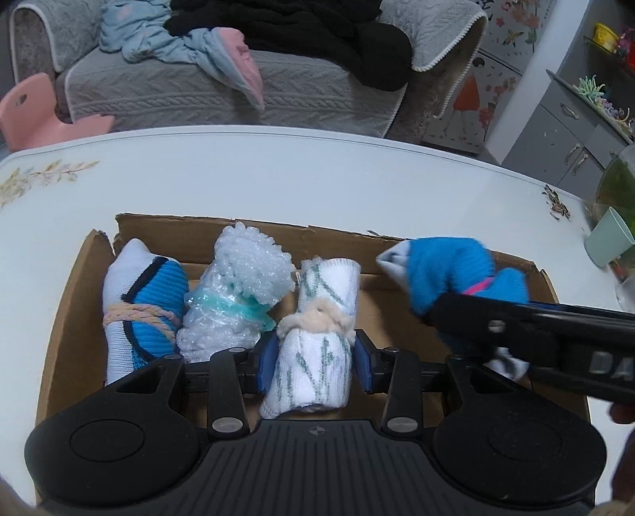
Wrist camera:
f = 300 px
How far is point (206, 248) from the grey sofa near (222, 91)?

approx. 0.799 meters

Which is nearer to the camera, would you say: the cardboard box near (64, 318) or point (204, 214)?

the cardboard box near (64, 318)

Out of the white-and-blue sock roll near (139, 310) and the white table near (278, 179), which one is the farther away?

the white table

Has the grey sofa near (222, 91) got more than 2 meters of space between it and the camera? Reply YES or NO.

NO

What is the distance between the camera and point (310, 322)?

approx. 0.132 meters

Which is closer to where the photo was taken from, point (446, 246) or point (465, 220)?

point (446, 246)

